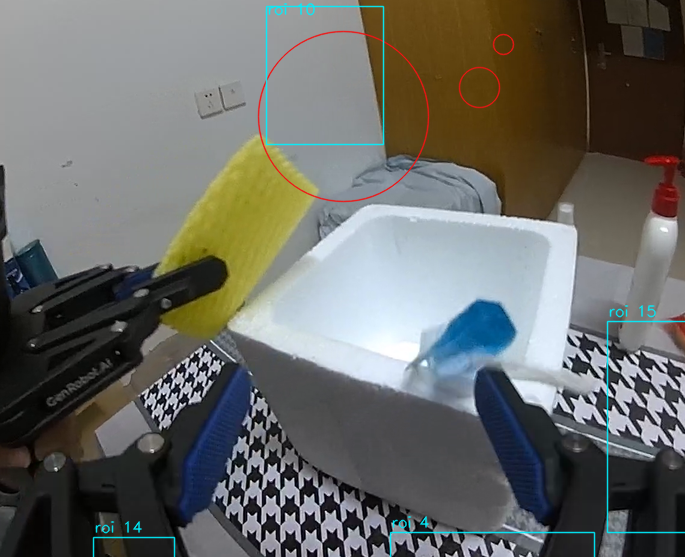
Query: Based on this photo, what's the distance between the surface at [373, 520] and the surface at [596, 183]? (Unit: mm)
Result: 2996
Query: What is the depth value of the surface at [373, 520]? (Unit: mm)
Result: 238
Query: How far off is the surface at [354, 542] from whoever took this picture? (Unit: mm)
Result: 225
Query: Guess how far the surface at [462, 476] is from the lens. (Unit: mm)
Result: 164
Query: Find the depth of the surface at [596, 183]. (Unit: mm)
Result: 2315
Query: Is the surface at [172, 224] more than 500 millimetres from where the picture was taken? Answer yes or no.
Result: yes
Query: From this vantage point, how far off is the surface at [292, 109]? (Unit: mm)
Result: 1242
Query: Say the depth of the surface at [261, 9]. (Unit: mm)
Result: 1011
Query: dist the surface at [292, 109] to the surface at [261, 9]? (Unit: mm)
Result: 402
